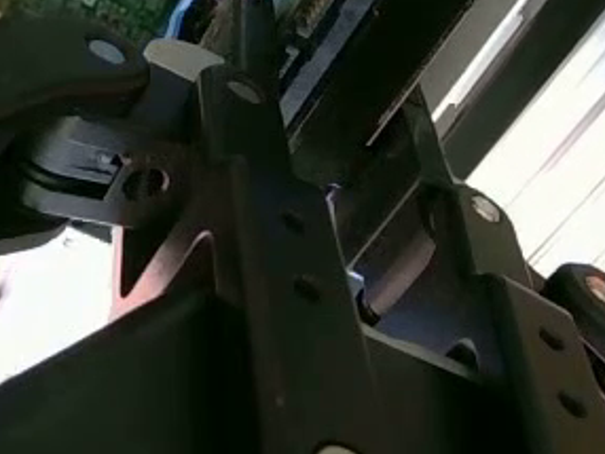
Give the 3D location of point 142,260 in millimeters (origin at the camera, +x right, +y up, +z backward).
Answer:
(-21, -4, -111)

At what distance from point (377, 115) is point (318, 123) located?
1.0cm

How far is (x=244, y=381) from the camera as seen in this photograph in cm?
7.5

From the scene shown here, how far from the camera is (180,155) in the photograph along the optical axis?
0.364 feet

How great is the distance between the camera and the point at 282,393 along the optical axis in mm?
72

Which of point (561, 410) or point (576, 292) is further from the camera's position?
point (576, 292)

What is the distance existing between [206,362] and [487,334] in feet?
0.117

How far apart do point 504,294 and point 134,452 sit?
5.1cm

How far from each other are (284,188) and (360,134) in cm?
4.8

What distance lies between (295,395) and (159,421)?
0.038ft

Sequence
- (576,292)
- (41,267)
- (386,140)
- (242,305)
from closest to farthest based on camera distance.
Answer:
(242,305) < (576,292) < (386,140) < (41,267)

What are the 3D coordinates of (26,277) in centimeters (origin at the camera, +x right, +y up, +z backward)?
(-20.4, -3.7, -61.5)

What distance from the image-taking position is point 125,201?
0.363ft

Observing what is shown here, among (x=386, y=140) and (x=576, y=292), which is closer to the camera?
(x=576, y=292)

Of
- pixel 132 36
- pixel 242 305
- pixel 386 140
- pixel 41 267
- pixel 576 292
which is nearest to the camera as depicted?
pixel 242 305

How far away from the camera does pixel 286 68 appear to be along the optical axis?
139mm

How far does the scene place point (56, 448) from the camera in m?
0.066

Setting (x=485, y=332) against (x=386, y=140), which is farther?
(x=386, y=140)

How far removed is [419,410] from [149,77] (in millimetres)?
60

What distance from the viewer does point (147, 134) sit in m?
0.111

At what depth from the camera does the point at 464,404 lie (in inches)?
3.63

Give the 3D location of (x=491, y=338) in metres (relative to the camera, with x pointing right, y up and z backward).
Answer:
(0.021, -0.012, -0.098)

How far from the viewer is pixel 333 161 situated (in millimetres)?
145
